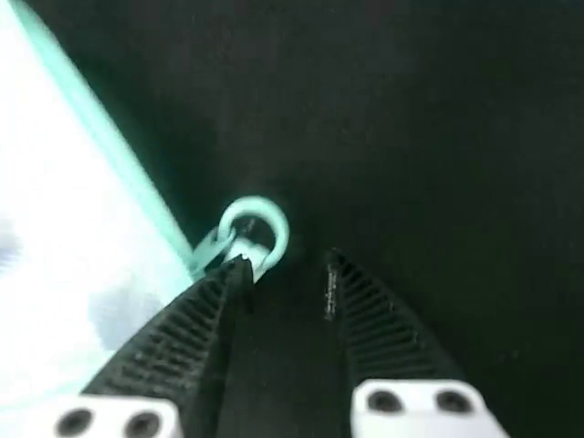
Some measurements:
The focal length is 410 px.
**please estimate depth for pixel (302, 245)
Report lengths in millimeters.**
It's 149 millimeters away.

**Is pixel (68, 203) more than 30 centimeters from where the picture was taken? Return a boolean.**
false

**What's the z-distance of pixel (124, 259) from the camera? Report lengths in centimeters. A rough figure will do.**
Maybe 14 centimeters.

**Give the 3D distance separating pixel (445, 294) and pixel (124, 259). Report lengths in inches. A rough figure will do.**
That's roughly 5 inches.

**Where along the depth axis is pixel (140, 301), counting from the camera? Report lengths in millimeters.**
145 millimeters, roughly.

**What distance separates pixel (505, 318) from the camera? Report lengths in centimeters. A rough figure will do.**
Its depth is about 15 centimeters.

